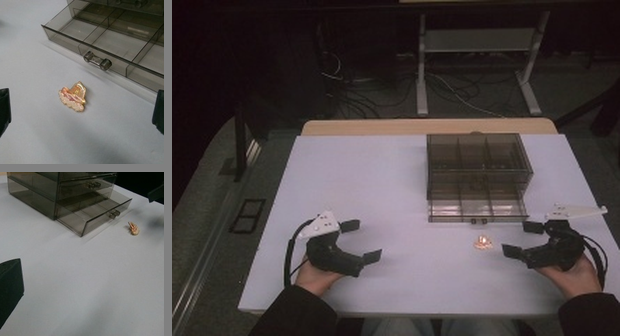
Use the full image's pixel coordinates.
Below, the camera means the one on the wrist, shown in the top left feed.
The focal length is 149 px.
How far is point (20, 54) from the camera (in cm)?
26.0
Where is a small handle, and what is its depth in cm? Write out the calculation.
Position in the image: (97, 61)
Edges: (85, 54), (109, 66)
Size in the image = sqrt((109 - 85)^2 + (66 - 54)^2) = 27 px
Actual size: about 3.3 cm
Distance from the camera = focal length * actual size / size in the image = 149 * 3.3 / 27 = 18.2 cm
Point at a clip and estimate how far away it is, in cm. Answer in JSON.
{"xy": [74, 96], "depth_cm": 16.9}
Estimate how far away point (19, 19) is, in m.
0.34
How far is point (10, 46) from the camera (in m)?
0.28
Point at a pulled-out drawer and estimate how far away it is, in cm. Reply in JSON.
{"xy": [140, 51], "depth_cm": 18.0}
